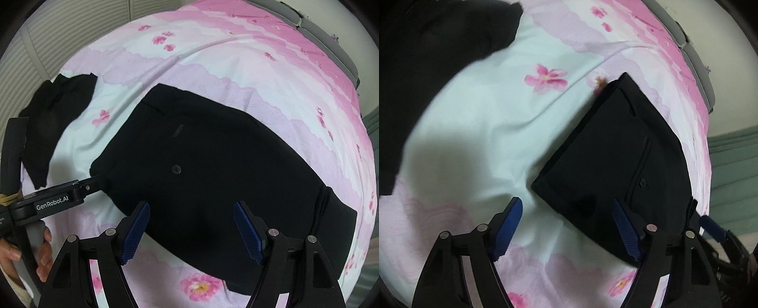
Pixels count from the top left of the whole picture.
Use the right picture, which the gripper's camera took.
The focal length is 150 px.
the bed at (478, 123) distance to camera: 10.5 centimeters
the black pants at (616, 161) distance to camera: 16.4 centimeters
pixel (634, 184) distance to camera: 18.1 centimeters
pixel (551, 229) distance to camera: 15.0 centimeters
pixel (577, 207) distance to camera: 13.9 centimeters
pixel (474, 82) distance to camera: 10.2 centimeters
